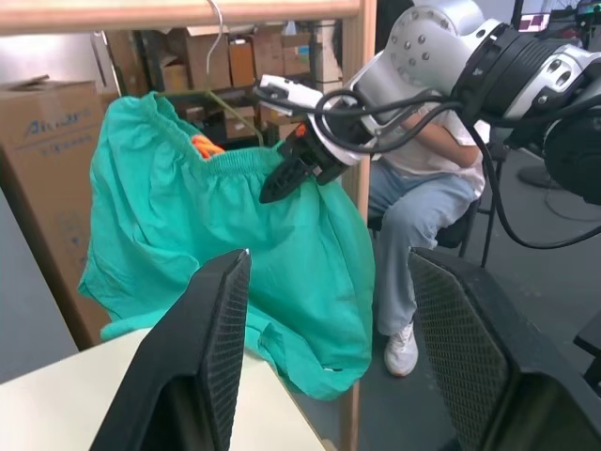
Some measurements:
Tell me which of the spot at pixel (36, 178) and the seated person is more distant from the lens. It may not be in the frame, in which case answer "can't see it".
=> the seated person
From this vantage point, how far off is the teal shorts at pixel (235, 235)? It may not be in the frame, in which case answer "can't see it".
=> 41.0 centimeters
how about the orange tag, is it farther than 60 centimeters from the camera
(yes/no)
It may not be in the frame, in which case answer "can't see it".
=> no
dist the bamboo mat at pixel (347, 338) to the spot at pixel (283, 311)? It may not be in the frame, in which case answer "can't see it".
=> can't see it
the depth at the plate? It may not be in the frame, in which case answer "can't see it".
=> can't see it
